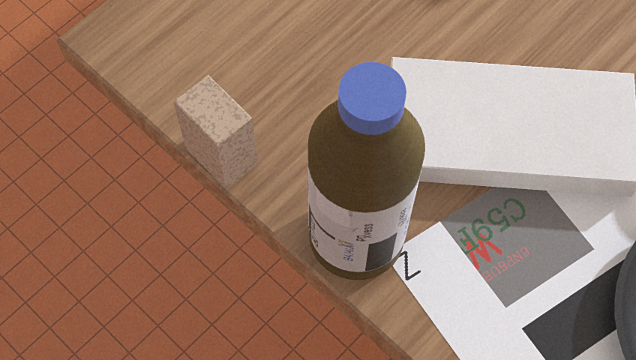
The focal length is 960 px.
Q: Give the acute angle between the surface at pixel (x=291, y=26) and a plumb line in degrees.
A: Roughly 90 deg.
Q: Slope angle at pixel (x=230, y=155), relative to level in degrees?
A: Roughly 90 deg.
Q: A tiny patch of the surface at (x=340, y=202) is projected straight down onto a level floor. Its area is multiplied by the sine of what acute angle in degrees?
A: Roughly 0 deg.
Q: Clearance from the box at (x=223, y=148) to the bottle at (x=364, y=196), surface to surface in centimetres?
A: Roughly 4.8 centimetres.
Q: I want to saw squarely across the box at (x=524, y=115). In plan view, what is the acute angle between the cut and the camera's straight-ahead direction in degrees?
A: Roughly 4 deg.
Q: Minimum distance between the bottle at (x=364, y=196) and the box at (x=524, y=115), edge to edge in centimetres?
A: Roughly 1.2 centimetres.
